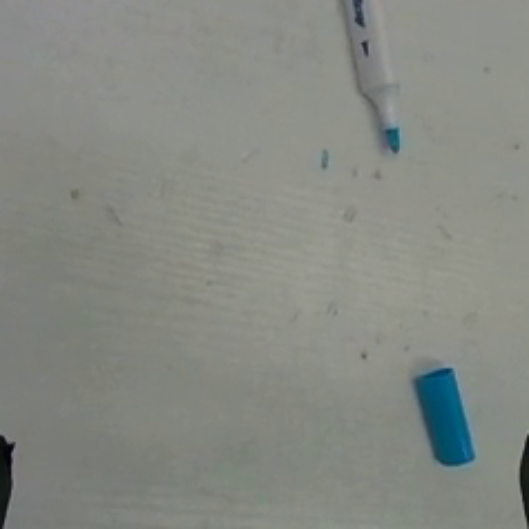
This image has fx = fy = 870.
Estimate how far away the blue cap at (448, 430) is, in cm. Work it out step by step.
True span ≈ 3.2 cm
Edges: (433, 372), (457, 465)
Apparent span = √((457 − 433)² + (465 − 372)²) = 96 px
Distance from the camera = focal length × true span / apparent span = 870 × 3.2 / 96 = 29.0 cm
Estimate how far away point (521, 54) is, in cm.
30.1
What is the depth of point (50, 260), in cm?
25.2
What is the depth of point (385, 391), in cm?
28.3
